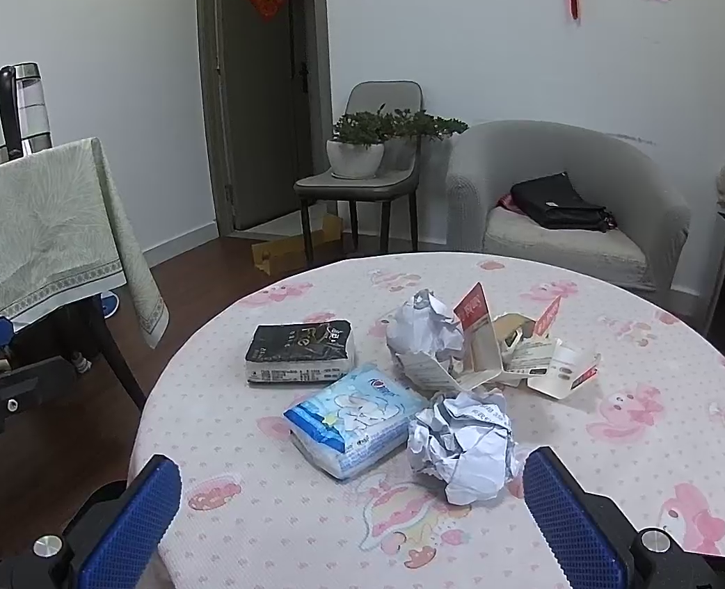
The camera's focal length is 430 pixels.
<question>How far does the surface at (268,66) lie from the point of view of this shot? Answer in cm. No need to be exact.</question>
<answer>Roughly 249 cm from the viewpoint.</answer>
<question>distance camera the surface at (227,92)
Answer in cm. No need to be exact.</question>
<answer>The surface at (227,92) sits about 228 cm away.</answer>
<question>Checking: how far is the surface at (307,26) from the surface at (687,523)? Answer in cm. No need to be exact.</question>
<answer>Estimated: 331 cm.</answer>
